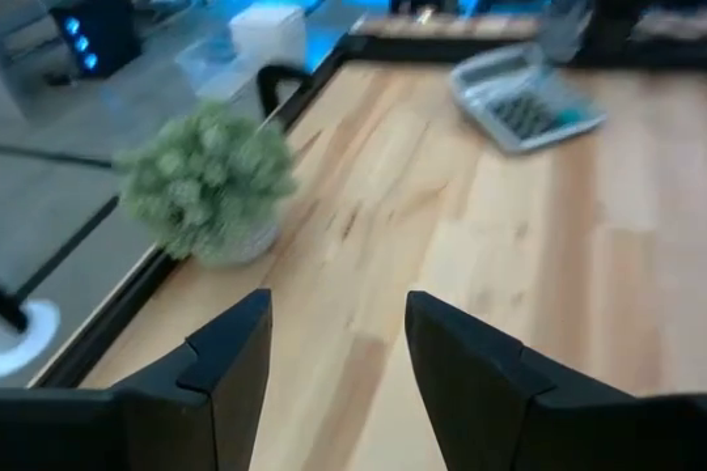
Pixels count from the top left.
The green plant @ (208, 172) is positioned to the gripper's left.
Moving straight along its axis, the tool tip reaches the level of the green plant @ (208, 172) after 23 centimetres.
